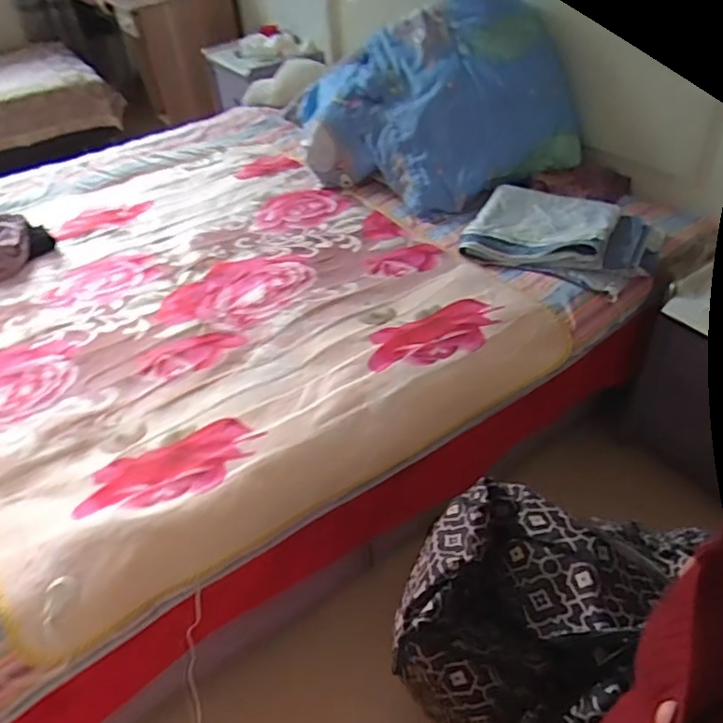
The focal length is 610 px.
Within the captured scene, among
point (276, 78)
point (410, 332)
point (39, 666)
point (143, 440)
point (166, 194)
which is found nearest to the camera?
point (39, 666)

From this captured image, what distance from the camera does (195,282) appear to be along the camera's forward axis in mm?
1586

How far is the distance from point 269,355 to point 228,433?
0.248m

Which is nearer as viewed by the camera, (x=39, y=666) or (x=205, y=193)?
(x=39, y=666)

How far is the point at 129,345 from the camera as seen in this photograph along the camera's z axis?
1416mm

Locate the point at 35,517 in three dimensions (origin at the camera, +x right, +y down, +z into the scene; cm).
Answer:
(-56.0, 26.7, 104.6)

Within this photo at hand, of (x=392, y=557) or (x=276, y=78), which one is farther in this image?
(x=276, y=78)

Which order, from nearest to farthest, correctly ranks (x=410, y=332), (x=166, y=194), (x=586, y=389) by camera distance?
(x=410, y=332), (x=586, y=389), (x=166, y=194)

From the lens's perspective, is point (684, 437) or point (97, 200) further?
point (97, 200)

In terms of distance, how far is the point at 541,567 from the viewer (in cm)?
88.1

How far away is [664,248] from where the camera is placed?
59.54 inches

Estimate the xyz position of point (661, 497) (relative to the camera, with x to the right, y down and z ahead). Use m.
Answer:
(0.910, 0.412, 1.848)

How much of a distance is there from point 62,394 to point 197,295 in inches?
15.95

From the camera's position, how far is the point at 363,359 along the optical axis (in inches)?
51.64

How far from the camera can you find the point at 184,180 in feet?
6.875

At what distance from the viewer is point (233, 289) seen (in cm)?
155.3

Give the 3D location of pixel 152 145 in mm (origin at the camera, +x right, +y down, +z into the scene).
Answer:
(-778, -805, 2271)

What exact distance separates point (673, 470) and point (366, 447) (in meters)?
1.167

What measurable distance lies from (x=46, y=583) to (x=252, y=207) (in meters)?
1.251

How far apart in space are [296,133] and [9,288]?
3.519ft

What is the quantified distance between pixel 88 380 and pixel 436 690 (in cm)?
95.1

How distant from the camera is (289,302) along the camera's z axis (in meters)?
1.490

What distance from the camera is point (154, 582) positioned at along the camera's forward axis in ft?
3.234
